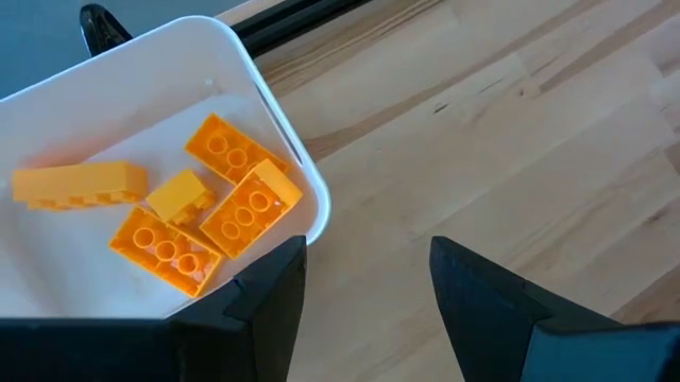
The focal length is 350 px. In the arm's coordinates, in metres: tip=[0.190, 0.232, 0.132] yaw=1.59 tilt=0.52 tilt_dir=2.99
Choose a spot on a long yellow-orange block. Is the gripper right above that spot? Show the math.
Long yellow-orange block: pixel (88, 185)
Spot straight below the gripper: (338, 252)
Offset right in the image ≈ -0.158 m
Offset up in the image ≈ 0.042 m
Image right, in the arm's axes = (cos(yaw), sin(yaw)) = (cos(1.59), sin(1.59)) = (-0.019, 1.000)
Image up, in the arm's axes = (-sin(yaw), cos(yaw)) = (-1.000, -0.019)
Move = offset right × image right + offset up × image up = -0.158 × (-0.019, 1.000) + 0.042 × (-1.000, -0.019) = (-0.039, -0.159) m
New position = tip + move = (0.190, 0.232) + (-0.039, -0.159) = (0.151, 0.073) m
Length of the move = √((-0.039)² + (-0.159)²) = 0.164 m
Lined up (within 0.02 m)? 0.164 ≥ 0.02, so no
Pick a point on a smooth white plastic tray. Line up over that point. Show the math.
Smooth white plastic tray: pixel (119, 109)
Spot straight below the gripper: (338, 252)
Offset right in the image ≈ -0.144 m
Offset up in the image ≈ 0.091 m
Image right, in the arm's axes = (cos(yaw), sin(yaw)) = (cos(1.59), sin(1.59)) = (-0.019, 1.000)
Image up, in the arm's axes = (-sin(yaw), cos(yaw)) = (-1.000, -0.019)
Move = offset right × image right + offset up × image up = -0.144 × (-0.019, 1.000) + 0.091 × (-1.000, -0.019) = (-0.088, -0.146) m
New position = tip + move = (0.190, 0.232) + (-0.088, -0.146) = (0.102, 0.086) m
Length of the move = √((-0.088)² + (-0.146)²) = 0.170 m
Lined up before the move (within 0.02 m)? 0.170 ≥ 0.02, so no
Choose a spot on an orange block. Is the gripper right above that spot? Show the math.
Orange block: pixel (220, 146)
Spot straight below the gripper: (338, 252)
Offset right in the image ≈ -0.082 m
Offset up in the image ≈ 0.071 m
Image right, in the arm's axes = (cos(yaw), sin(yaw)) = (cos(1.59), sin(1.59)) = (-0.019, 1.000)
Image up, in the arm's axes = (-sin(yaw), cos(yaw)) = (-1.000, -0.019)
Move = offset right × image right + offset up × image up = -0.082 × (-0.019, 1.000) + 0.071 × (-1.000, -0.019) = (-0.069, -0.083) m
New position = tip + move = (0.190, 0.232) + (-0.069, -0.083) = (0.121, 0.149) m
Length of the move = √((-0.069)² + (-0.083)²) = 0.108 m
Lined up (within 0.02 m)? 0.108 ≥ 0.02, so no
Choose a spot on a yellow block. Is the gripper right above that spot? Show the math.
Yellow block: pixel (183, 197)
Spot straight below the gripper: (338, 252)
Offset right in the image ≈ -0.100 m
Offset up in the image ≈ 0.034 m
Image right, in the arm's axes = (cos(yaw), sin(yaw)) = (cos(1.59), sin(1.59)) = (-0.019, 1.000)
Image up, in the arm's axes = (-sin(yaw), cos(yaw)) = (-1.000, -0.019)
Move = offset right × image right + offset up × image up = -0.100 × (-0.019, 1.000) + 0.034 × (-1.000, -0.019) = (-0.032, -0.101) m
New position = tip + move = (0.190, 0.232) + (-0.032, -0.101) = (0.158, 0.131) m
Length of the move = √((-0.032)² + (-0.101)²) = 0.106 m
Lined up (within 0.02 m)? 0.106 ≥ 0.02, so no
